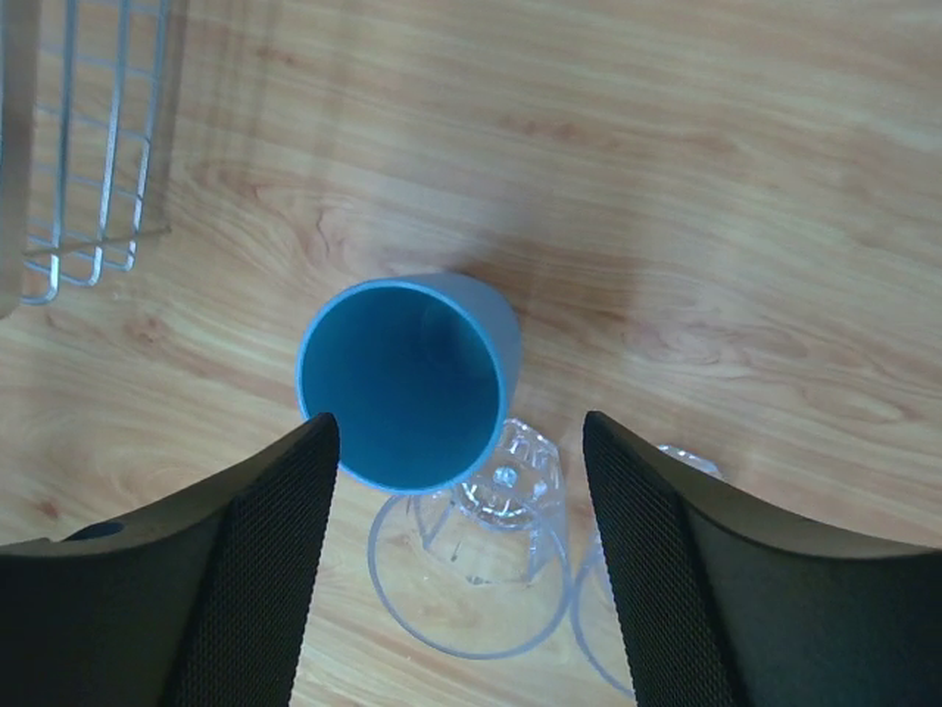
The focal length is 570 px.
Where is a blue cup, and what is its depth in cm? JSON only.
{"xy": [409, 360], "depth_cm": 28.0}
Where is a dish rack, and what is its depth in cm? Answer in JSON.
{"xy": [83, 161], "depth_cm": 32.5}
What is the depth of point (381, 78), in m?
0.275
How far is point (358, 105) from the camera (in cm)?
28.0
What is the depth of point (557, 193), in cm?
26.8
